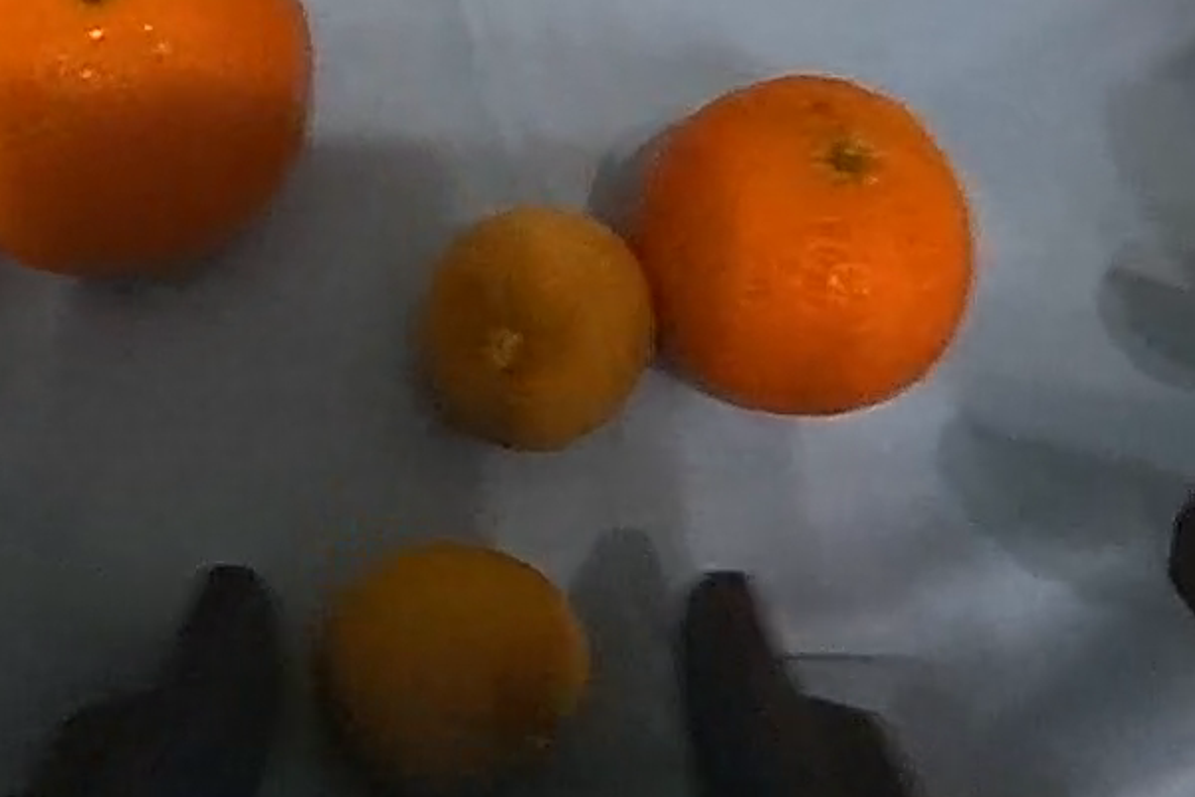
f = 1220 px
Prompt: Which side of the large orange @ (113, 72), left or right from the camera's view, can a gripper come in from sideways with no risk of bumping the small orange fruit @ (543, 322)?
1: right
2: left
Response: 2

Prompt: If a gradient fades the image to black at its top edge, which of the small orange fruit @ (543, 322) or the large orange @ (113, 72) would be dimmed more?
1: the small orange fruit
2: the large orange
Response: 2

